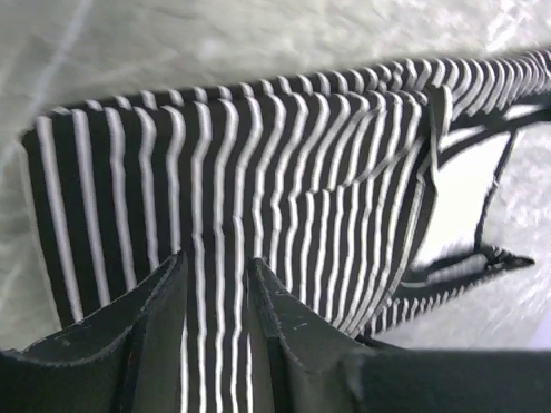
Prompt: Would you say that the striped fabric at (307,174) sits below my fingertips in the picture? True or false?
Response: False.

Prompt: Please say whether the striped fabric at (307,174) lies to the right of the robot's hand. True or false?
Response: True.

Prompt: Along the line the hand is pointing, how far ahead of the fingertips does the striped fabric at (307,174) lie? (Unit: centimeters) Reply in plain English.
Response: About 5.1 cm.

